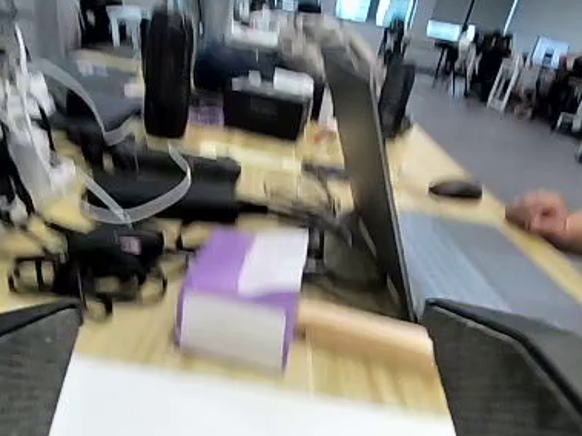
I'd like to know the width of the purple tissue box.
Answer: The true width of the purple tissue box is 9 cm.
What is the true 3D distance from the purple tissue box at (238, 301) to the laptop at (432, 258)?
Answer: The 3D distance between the purple tissue box at (238, 301) and the laptop at (432, 258) comes to 36 cm.
